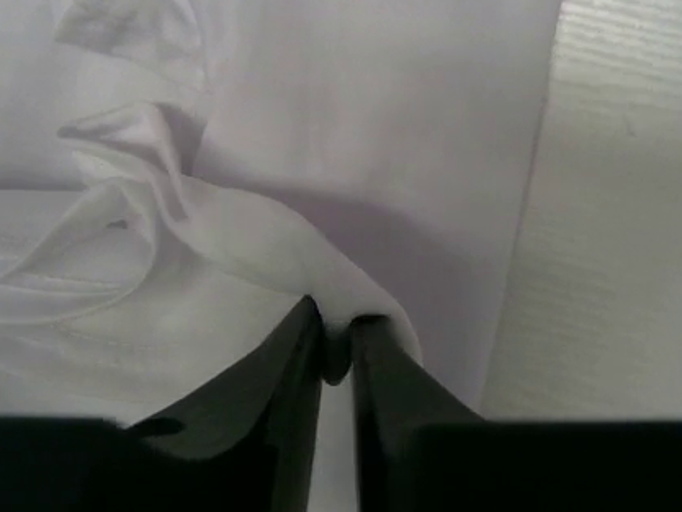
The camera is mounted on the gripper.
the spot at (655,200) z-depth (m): 0.180
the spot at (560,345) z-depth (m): 0.199
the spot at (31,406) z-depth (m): 0.265
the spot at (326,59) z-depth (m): 0.194
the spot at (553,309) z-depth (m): 0.196
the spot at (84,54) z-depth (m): 0.215
